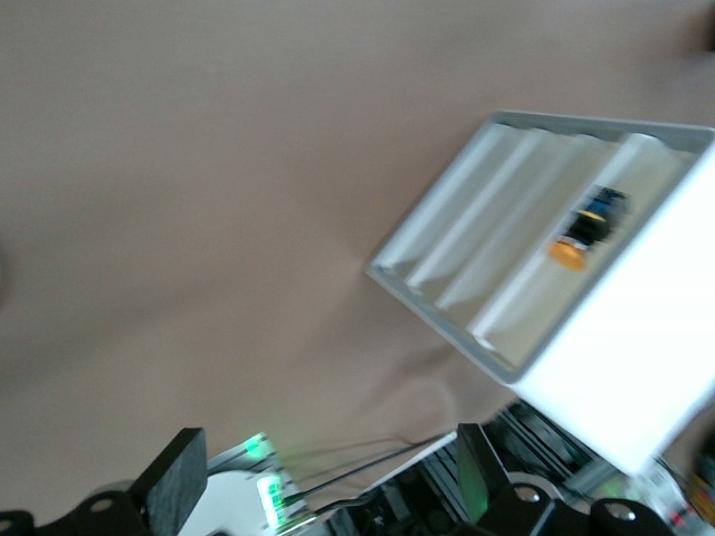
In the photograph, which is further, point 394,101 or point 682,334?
point 394,101

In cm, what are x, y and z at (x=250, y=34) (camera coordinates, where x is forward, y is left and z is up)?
(43.2, 11.1, 24.0)

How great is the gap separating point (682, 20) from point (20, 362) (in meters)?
1.010

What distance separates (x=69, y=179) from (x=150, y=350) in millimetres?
214

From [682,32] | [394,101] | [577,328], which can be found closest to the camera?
[577,328]

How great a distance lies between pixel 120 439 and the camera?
55.2 cm

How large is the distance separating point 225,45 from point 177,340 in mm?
338

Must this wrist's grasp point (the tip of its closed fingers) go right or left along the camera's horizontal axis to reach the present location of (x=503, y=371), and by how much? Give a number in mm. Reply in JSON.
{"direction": "right", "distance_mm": 139}

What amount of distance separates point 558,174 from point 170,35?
41.4cm

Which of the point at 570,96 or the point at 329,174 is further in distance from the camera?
the point at 570,96

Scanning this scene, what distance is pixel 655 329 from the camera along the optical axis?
1.343ft

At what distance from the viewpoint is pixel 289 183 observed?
0.512m

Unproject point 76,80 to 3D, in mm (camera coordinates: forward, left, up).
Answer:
(389, 258, 174)

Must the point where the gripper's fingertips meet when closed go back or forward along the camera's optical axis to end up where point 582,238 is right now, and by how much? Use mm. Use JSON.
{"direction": "forward", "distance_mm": 235}

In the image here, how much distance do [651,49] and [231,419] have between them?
2.761 ft

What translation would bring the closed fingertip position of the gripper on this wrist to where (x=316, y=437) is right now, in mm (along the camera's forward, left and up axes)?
(533, 61, -203)

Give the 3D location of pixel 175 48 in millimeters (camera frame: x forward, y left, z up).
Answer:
(411, 177, 215)

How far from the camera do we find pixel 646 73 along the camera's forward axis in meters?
0.677

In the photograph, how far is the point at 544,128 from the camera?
51.8 centimetres

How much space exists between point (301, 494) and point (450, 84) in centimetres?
68.2

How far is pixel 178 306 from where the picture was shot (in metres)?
0.514

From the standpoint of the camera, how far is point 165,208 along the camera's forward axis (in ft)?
1.524

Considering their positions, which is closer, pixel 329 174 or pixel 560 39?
pixel 329 174

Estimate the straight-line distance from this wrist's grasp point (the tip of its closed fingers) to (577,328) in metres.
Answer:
0.287

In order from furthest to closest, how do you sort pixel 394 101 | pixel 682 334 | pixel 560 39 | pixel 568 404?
pixel 560 39 → pixel 394 101 → pixel 682 334 → pixel 568 404

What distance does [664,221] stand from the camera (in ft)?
1.196

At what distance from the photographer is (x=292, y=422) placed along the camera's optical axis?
26.10 inches
